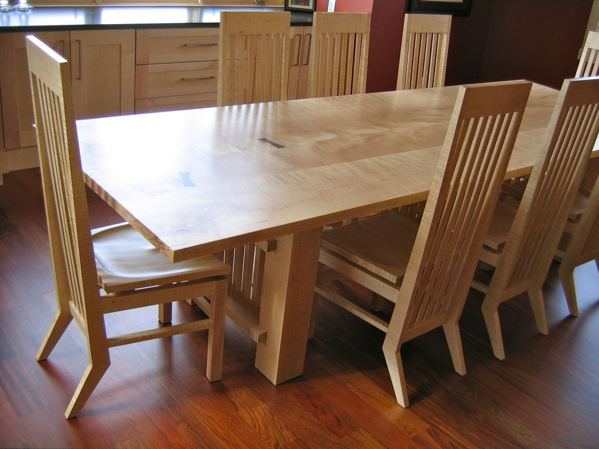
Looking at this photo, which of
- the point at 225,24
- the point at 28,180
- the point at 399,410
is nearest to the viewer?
the point at 399,410

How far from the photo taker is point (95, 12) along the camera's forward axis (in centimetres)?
345

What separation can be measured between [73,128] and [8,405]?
878mm

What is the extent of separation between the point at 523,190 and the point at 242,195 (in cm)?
163

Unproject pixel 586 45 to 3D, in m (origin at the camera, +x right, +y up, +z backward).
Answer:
(1.57, 0.98, -3.20)

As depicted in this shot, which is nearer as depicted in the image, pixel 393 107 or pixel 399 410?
pixel 399 410

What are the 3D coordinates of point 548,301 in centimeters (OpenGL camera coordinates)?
(112, -34, -264)

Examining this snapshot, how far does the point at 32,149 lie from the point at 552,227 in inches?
103

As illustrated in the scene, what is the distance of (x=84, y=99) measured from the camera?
126 inches

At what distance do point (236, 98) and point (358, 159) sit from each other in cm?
153

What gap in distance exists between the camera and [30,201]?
9.55 feet

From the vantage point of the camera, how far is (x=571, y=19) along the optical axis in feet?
15.3

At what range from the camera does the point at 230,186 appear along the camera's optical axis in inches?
63.0

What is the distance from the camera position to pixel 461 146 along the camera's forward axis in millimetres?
1549

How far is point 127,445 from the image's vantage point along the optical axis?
1.61m

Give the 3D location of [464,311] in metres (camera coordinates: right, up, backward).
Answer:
(0.71, -0.37, -2.51)

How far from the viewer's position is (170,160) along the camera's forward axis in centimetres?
174

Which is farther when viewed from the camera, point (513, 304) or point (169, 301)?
point (513, 304)

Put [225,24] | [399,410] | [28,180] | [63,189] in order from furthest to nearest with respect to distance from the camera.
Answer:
1. [28,180]
2. [225,24]
3. [399,410]
4. [63,189]

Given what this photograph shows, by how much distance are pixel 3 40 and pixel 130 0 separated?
1.20 meters

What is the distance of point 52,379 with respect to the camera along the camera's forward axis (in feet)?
5.92

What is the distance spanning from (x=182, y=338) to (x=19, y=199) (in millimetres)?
1383

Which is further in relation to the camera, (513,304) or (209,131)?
(513,304)
